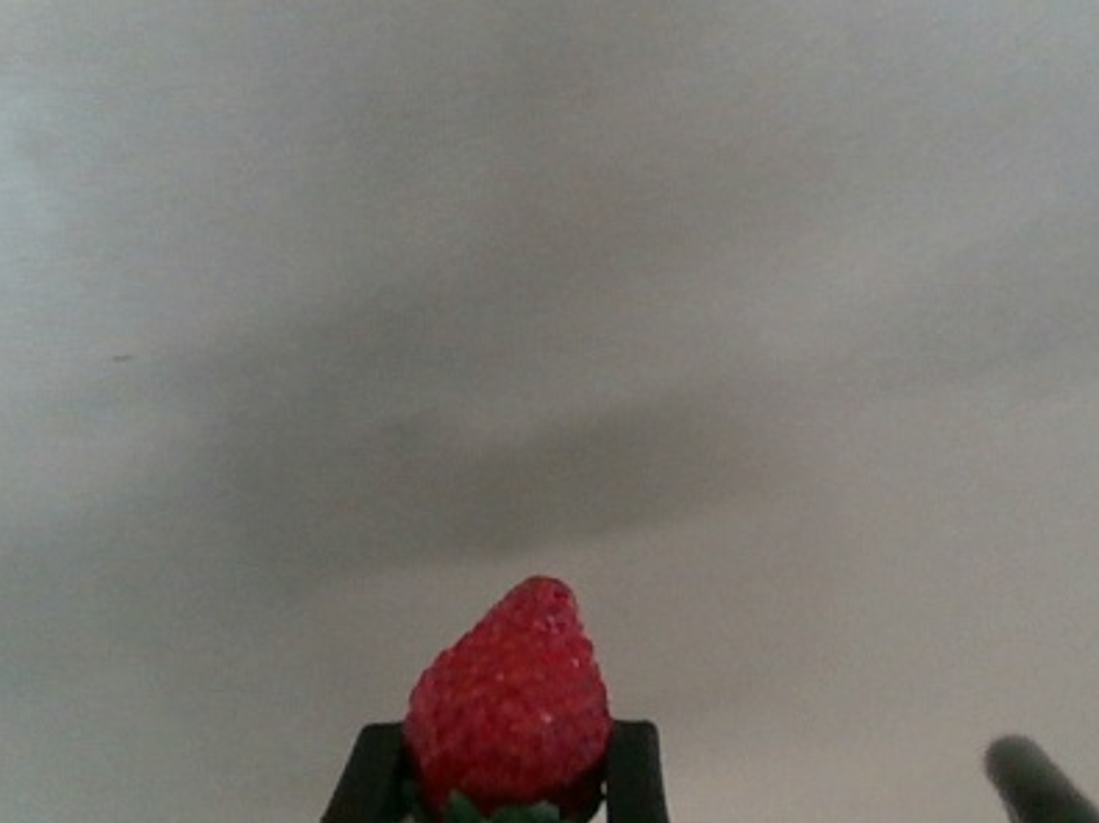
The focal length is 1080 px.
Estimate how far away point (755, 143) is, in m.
0.227
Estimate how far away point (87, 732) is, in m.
0.314
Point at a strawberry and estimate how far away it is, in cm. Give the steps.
Location: (504, 727)
Opposite edges: (404, 735), (608, 706)
Apparent size = √((608 - 404)² + (735 - 706)²) = 206 px
True size ≈ 2.8 cm
Depth = focal length · true size / apparent size = 1080 · 2.8 / 206 = 14.7 cm
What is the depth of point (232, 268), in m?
0.249
